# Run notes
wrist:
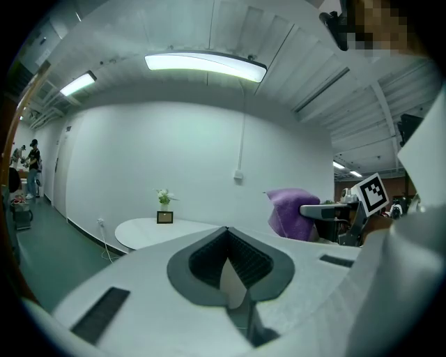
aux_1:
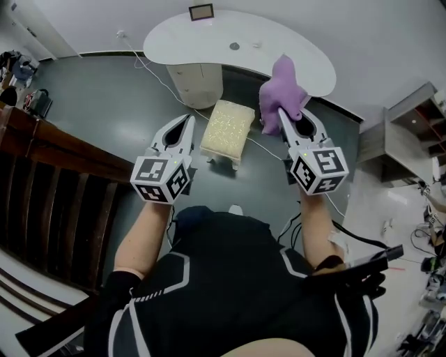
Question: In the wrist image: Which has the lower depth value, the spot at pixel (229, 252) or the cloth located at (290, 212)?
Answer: the spot at pixel (229, 252)

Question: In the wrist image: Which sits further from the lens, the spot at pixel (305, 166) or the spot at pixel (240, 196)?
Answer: the spot at pixel (305, 166)

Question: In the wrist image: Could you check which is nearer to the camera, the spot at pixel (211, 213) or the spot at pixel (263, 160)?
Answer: the spot at pixel (211, 213)

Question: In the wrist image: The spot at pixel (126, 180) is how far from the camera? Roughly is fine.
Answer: about 956 millimetres

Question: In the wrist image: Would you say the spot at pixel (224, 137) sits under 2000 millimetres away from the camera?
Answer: yep

